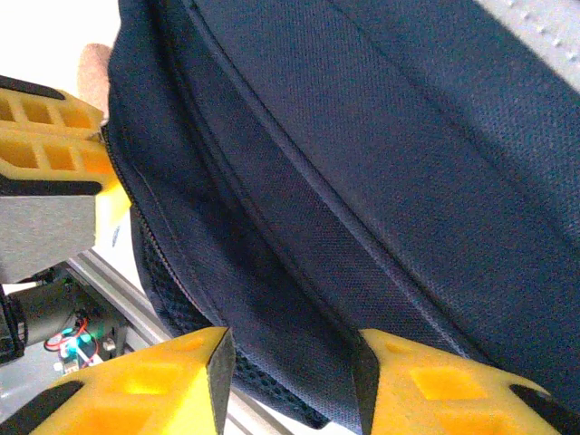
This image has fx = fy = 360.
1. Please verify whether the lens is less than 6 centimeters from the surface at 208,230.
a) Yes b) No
b
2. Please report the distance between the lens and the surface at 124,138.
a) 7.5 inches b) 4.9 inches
b
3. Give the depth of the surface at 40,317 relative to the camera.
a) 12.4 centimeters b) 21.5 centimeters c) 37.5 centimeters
c
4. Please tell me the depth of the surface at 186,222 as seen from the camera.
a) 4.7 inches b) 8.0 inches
a
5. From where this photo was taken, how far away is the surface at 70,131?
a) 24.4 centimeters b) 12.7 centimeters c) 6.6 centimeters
b
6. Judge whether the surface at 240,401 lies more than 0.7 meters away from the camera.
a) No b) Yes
a
